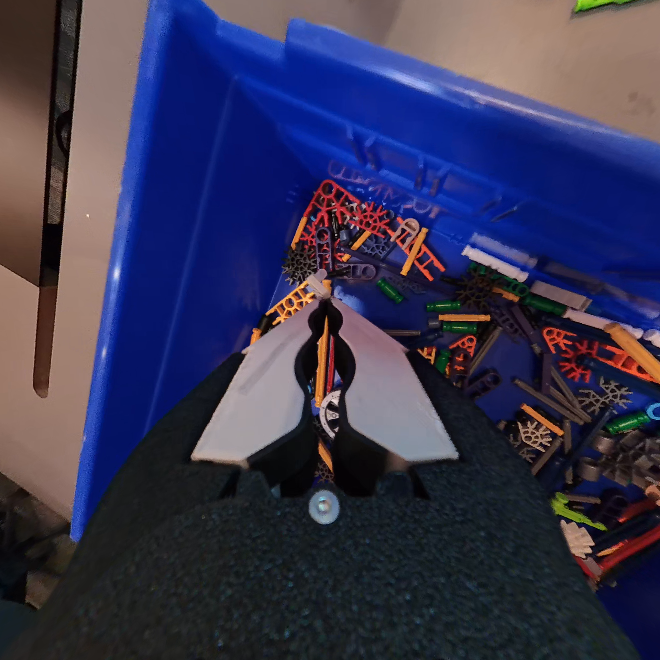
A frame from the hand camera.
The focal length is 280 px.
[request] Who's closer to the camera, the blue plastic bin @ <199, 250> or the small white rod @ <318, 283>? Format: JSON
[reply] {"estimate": "blue plastic bin"}
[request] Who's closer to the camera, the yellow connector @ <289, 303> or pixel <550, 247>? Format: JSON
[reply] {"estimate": "pixel <550, 247>"}
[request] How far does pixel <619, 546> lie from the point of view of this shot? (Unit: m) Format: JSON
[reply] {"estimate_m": 0.157}
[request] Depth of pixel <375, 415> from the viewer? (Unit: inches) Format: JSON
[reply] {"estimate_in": 2.9}
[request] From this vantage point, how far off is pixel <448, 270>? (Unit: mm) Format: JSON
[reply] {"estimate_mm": 151}
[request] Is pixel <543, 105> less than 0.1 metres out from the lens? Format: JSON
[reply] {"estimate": true}
